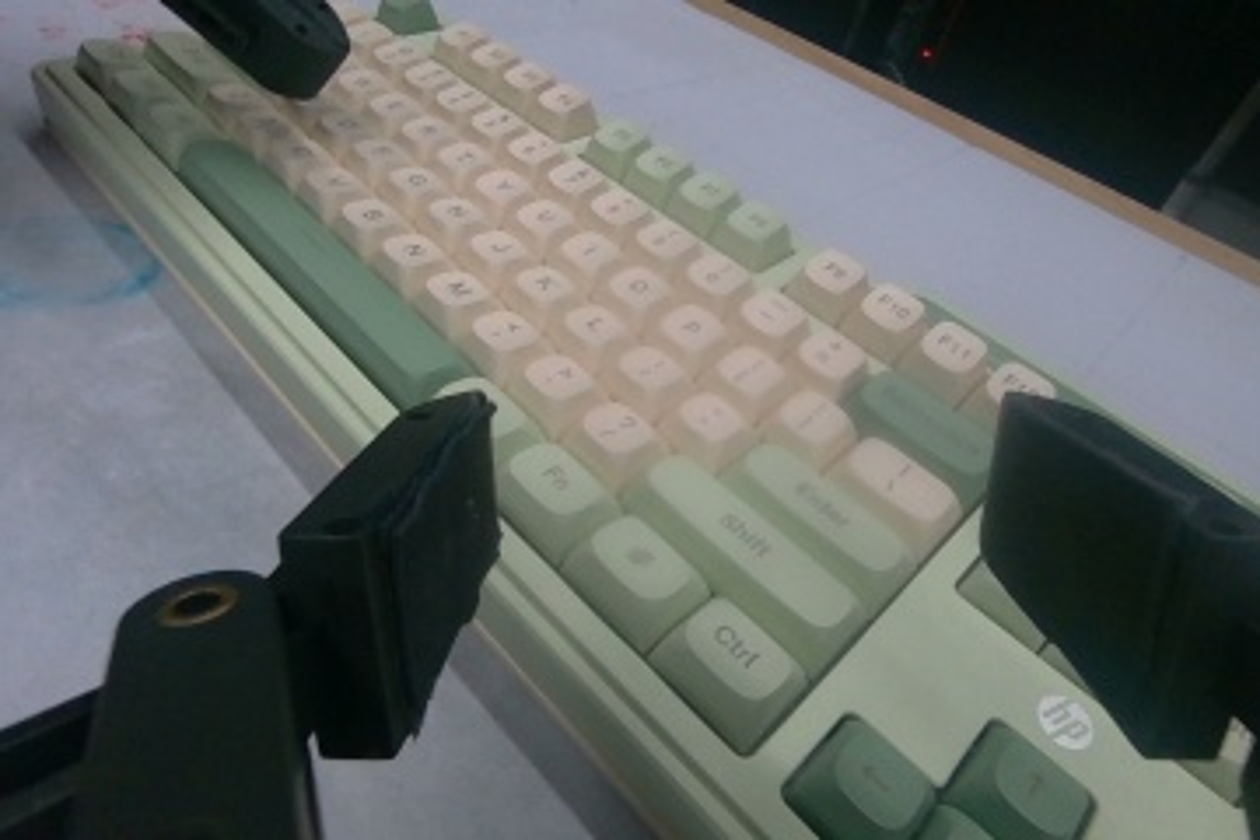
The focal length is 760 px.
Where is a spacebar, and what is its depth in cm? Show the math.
Pixel: (316, 278)
Opposite edges: (285, 286), (335, 236)
Size in pixels = √((335 - 285)² + (286 - 236)²) = 71 px
Physical size ≈ 1.7 cm
Depth = focal length · physical size / size in pixels = 760 · 1.7 / 71 = 18.2 cm
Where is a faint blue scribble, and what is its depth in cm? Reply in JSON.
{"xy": [40, 264], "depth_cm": 19.9}
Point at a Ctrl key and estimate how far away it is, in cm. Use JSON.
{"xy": [733, 645], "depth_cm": 12.8}
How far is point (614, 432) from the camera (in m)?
0.156
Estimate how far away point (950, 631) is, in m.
0.144
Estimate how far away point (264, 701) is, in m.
0.053
